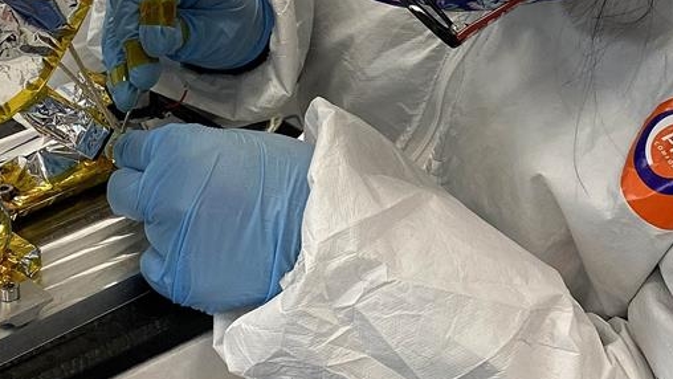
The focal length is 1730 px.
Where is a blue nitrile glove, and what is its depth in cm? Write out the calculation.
Pixel: (212, 211)
Opposite edges: (119, 139), (289, 269)
Span in pixels = sqrt((289 - 119)^2 + (269 - 139)^2) = 214 px
True span ≈ 10.1 cm
Depth = focal length * true span / span in pixels = 1730 * 10.1 / 214 = 81.6 cm
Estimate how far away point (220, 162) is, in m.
0.839
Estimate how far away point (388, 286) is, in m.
0.777
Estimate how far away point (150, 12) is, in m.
0.935
